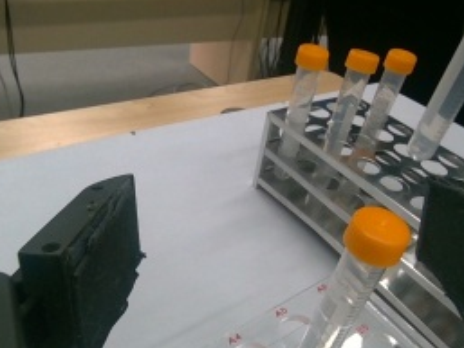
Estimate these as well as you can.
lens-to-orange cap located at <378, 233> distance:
5.3 inches
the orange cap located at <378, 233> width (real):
0.8 inches
